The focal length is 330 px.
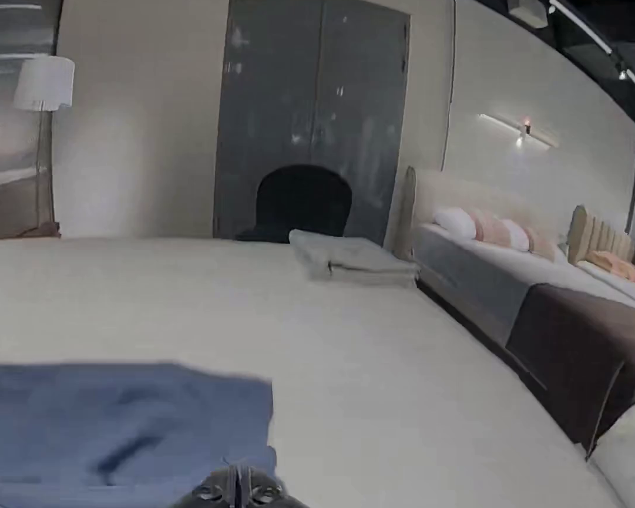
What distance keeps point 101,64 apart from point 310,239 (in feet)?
7.797

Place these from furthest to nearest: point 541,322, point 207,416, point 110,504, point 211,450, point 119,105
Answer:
point 119,105 → point 541,322 → point 207,416 → point 211,450 → point 110,504

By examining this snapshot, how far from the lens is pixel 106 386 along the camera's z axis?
0.289m

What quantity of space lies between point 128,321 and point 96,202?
234.3cm

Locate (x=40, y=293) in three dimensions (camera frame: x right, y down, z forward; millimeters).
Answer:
(-542, 52, 501)

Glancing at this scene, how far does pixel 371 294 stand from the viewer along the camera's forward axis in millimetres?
763

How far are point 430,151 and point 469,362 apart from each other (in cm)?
262.6

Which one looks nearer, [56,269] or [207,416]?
[207,416]

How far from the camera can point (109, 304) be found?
0.502 metres

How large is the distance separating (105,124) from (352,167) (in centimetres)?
196.5

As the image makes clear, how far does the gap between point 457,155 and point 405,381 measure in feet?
9.450

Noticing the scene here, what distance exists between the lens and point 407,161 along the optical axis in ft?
9.185

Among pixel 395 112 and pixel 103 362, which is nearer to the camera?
pixel 103 362

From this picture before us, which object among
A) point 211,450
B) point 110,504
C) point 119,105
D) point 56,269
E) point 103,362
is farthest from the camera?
point 119,105

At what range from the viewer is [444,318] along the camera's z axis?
0.698m

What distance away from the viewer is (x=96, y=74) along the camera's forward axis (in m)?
2.014

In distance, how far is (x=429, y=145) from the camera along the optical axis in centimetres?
279.3

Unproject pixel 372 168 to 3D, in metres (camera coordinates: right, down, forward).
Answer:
(0.463, -0.711, 2.753)

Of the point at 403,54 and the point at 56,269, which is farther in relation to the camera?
the point at 403,54

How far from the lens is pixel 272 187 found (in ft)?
5.792

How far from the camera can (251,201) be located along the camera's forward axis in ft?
8.573

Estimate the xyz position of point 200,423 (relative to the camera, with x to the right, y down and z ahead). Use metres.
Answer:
(-0.109, 0.161, 0.276)

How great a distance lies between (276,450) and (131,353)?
0.794 ft
